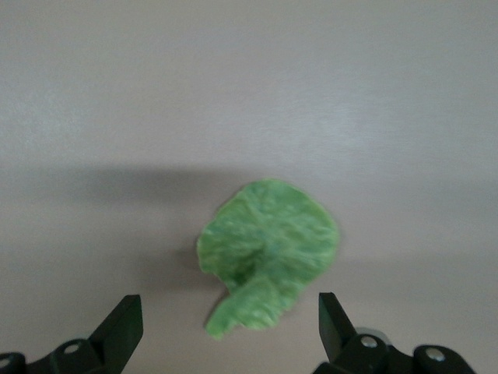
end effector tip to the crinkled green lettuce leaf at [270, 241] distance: 90mm.
